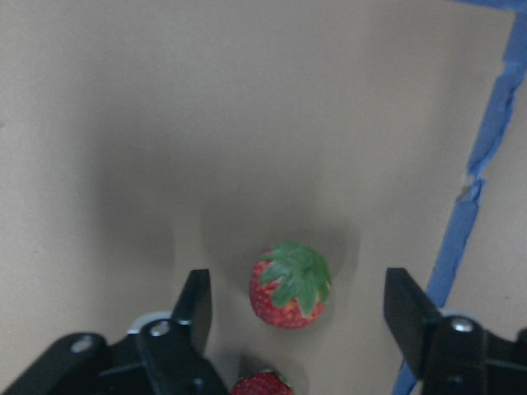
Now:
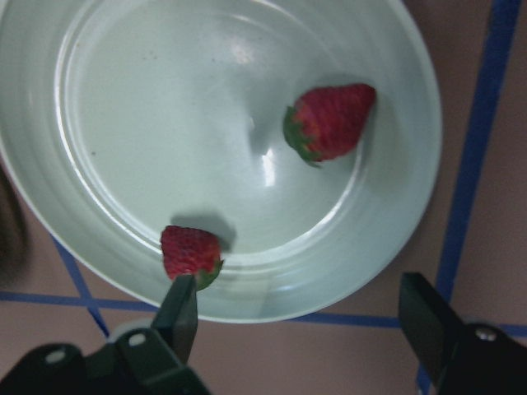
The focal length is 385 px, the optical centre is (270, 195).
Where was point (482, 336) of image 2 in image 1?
on the gripper
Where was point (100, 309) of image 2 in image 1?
out of view
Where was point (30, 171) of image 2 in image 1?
out of view
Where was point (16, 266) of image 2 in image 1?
out of view
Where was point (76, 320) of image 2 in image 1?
out of view
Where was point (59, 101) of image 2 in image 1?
out of view
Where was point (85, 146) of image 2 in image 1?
out of view
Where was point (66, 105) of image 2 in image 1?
out of view
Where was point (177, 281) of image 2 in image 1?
on the gripper
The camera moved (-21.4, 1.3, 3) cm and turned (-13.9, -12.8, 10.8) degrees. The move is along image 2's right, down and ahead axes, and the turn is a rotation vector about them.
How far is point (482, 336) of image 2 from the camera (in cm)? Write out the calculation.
Same point in image 1: it moves with the camera, so can't triangulate
Depth by eye ~ 10.1 cm
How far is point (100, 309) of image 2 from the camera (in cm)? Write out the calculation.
Same point in image 1: out of view, so can't triangulate
Depth by eye ~ 28.0 cm
